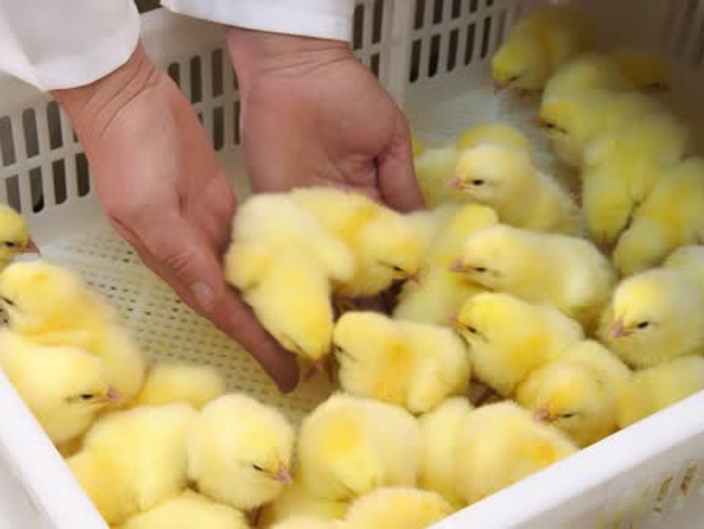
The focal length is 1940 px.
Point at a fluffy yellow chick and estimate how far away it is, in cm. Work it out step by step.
Position in the image: (540, 270)
Edge pixels: (465, 247), (610, 290)
Size in the image = √((610 − 465)² + (290 − 247)²) = 151 px
Physical size ≈ 7.5 cm
Depth = focal length × physical size ÷ size in the image = 1940 × 7.5 ÷ 151 = 96.4 cm
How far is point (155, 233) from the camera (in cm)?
93.2
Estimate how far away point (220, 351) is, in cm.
100.6
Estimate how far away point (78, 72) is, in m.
0.925
